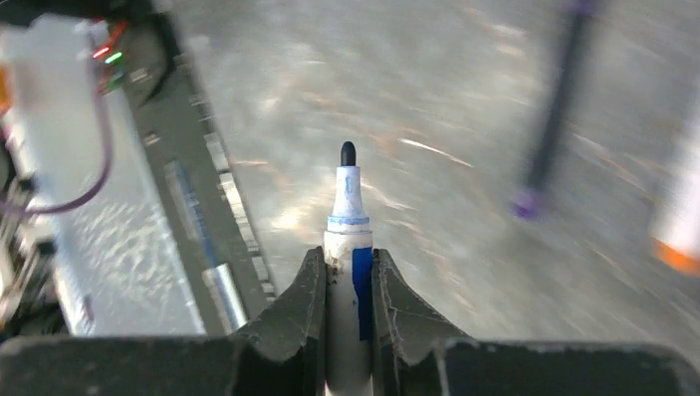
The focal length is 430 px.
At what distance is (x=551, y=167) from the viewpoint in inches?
6.51

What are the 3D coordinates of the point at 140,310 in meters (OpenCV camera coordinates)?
(-0.230, 0.124, 0.471)

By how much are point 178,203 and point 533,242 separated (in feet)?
0.97

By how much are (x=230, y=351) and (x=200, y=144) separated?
1.055 feet

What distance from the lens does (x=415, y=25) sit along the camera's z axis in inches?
7.71

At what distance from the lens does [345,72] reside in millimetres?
228

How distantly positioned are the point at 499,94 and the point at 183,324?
1.170ft

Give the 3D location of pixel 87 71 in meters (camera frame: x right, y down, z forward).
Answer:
(-0.279, -0.135, 0.462)

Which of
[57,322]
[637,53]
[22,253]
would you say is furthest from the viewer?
[57,322]

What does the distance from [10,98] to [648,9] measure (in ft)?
2.73

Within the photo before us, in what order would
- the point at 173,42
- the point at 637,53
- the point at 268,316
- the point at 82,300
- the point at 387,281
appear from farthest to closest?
the point at 82,300 → the point at 173,42 → the point at 637,53 → the point at 387,281 → the point at 268,316

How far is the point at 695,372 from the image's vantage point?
32 mm

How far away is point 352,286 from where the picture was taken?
11.8cm

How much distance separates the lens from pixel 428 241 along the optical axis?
20.9cm

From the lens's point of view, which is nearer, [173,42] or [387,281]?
[387,281]

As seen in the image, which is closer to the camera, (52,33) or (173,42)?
(173,42)

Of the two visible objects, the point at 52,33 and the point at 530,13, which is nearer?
the point at 530,13

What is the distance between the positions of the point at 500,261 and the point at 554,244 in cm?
2.5

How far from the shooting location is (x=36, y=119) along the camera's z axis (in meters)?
0.62

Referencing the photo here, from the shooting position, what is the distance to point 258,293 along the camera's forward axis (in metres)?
0.32

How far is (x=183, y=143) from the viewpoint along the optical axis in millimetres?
350

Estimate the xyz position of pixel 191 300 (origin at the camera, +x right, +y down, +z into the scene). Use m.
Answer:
(-0.142, 0.093, 0.387)

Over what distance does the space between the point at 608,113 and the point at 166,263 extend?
0.38 m
